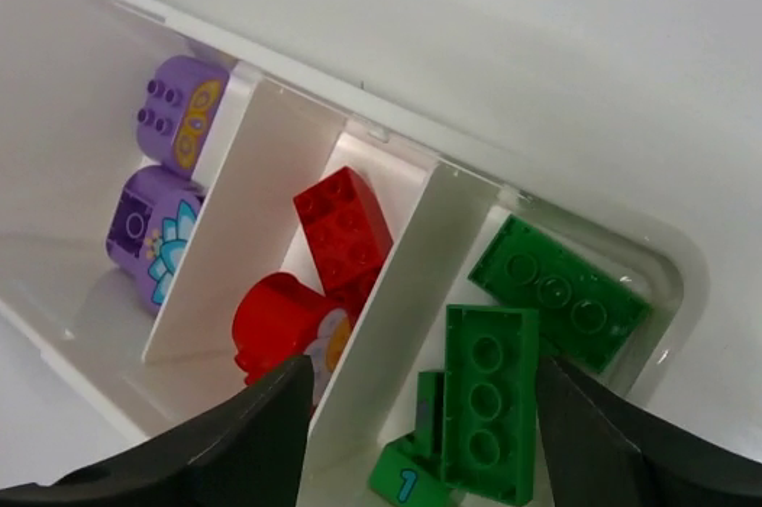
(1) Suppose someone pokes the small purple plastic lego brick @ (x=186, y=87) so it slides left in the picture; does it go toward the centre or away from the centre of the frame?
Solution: away from the centre
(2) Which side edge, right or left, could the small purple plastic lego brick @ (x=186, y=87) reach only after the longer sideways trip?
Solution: right
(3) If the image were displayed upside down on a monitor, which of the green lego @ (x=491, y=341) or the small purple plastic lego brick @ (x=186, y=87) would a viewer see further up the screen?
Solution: the green lego
